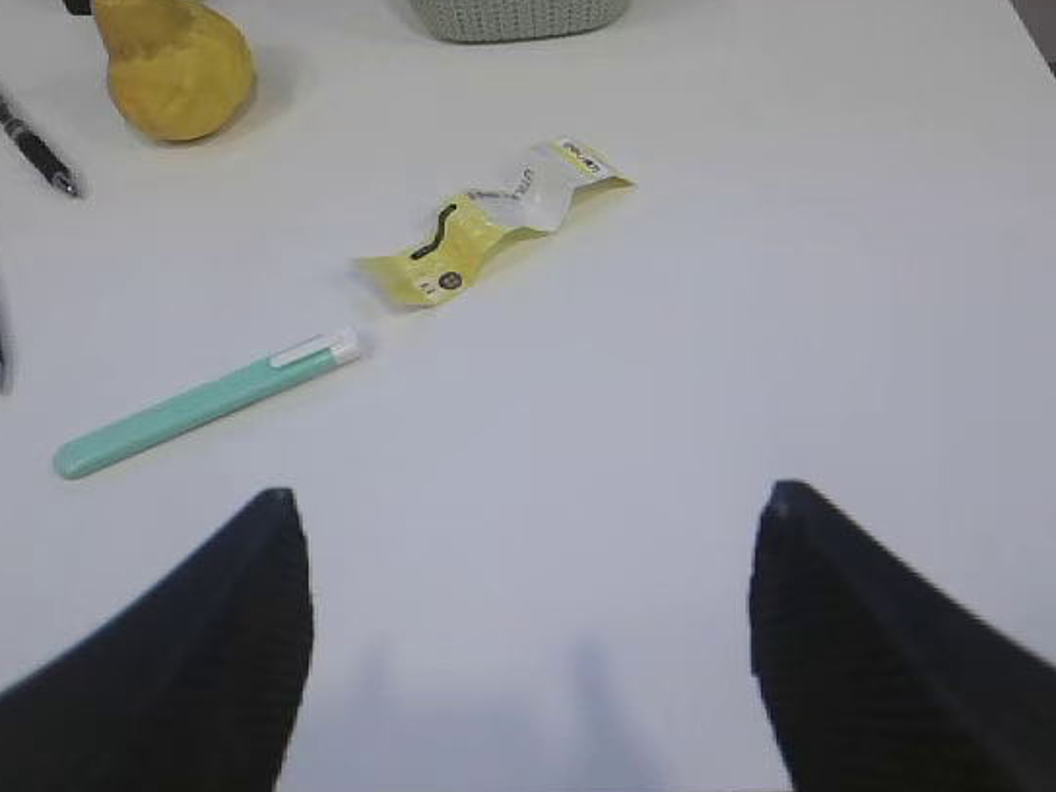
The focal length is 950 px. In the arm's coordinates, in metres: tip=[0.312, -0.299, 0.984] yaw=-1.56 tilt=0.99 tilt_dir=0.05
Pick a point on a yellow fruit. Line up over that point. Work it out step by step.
Yellow fruit: pixel (183, 63)
Where the gripper would land: (559, 759)
Offset right in the picture ≈ -0.173 m
Offset up in the picture ≈ 0.316 m
Picture right, in the arm's axes = (cos(yaw), sin(yaw)) = (cos(-1.56), sin(-1.56)) = (0.011, -1.000)
Picture up, in the arm's axes = (-sin(yaw), cos(yaw)) = (1.000, 0.011)
Move = offset right * picture right + offset up * picture up = -0.173 * (0.011, -1.000) + 0.316 * (1.000, 0.011) = (0.314, 0.176) m
New position = tip + move = (0.312, -0.299) + (0.314, 0.176) = (0.626, -0.123) m
Length of the move = sqrt(0.314^2 + 0.176^2) = 0.360 m
Lined up before the move (within 0.02 m)? 0.360 >= 0.02, so no
